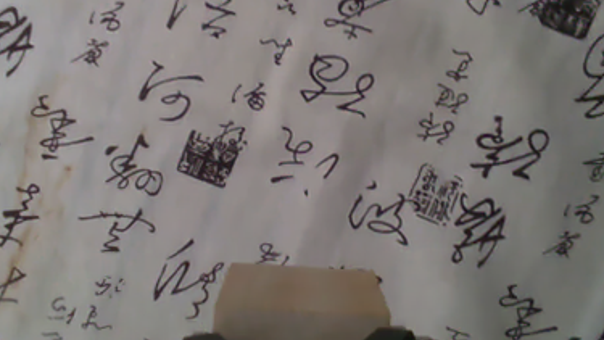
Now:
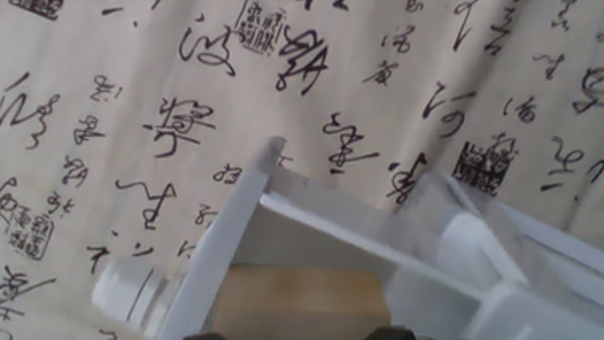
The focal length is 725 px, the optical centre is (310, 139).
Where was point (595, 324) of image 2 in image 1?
out of view
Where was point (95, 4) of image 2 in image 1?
[265, 171]
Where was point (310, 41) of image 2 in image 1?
[487, 210]
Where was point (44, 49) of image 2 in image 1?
[210, 216]
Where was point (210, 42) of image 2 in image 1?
[381, 210]
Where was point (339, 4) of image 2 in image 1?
[519, 172]
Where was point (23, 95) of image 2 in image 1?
[186, 263]
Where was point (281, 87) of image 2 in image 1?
[457, 259]
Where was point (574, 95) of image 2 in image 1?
out of view
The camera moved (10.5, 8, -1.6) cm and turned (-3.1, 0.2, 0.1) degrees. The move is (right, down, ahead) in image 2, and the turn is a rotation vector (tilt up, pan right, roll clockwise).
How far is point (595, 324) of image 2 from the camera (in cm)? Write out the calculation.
Same point in image 1: out of view, so can't triangulate
Depth: about 27.2 cm
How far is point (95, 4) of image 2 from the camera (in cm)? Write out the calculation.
Same point in image 1: (265, 171)
Lens distortion: small
Corrected for the turn = (265, 171) rotated by (3.1, -0.2, -0.1) degrees = (263, 132)
Shift in x = 263 - 95 = 168 px
Pixels from centre = 263 - 310 = -47 px
Depth = (focal length * move right - pixels from centre * move ahead) / shift = (725 * 10.5 - (-47) * (-1.6)) / 168 = (7612.5 - 75.2) / 168 = 7537.3 / 168 = 44.9 cm
